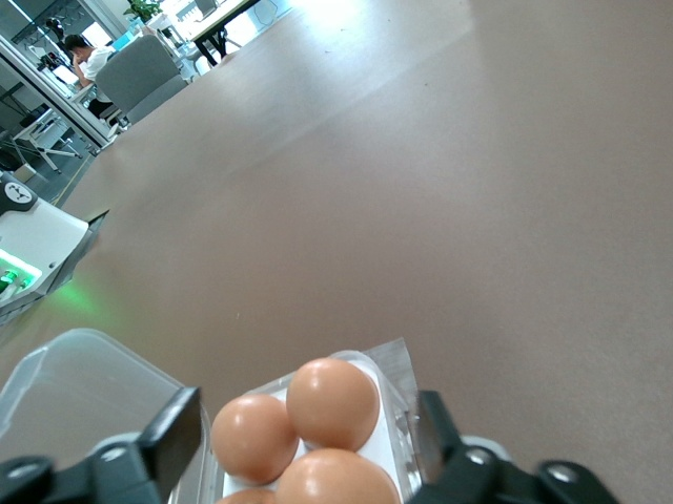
how far away is the box located at (95, 390) from the camera in this shot
Options: 7.4 centimetres | 11.4 centimetres | 17.6 centimetres

17.6 centimetres

Could you check which is nearer to the camera, the spot at (513, 34) or the spot at (502, 263)?
Options: the spot at (513, 34) | the spot at (502, 263)

the spot at (502, 263)

Distance from camera: which is greater, the spot at (155, 459) or the spot at (236, 435)?
Options: the spot at (236, 435) | the spot at (155, 459)

the spot at (236, 435)

how far away is the spot at (597, 46) from the camera in this shot
Options: 16.8 centimetres | 32.4 centimetres

32.4 centimetres

Is the spot at (586, 428) nearer than 33 centimetres to the camera or not?
Options: No | Yes

Yes

what depth is the spot at (101, 294) at
Options: 90.0 centimetres | 52.0 centimetres

52.0 centimetres

Roughly how far is the spot at (502, 263) from the box located at (95, 390) in the actual scene?
Options: 7.7 centimetres | 10.9 centimetres | 15.4 centimetres | 21.9 centimetres

21.9 centimetres

How far is the spot at (586, 428) located from the spot at (236, 435)?
Options: 28.3 centimetres | 4.1 centimetres | 14.9 centimetres | 7.8 centimetres

14.9 centimetres

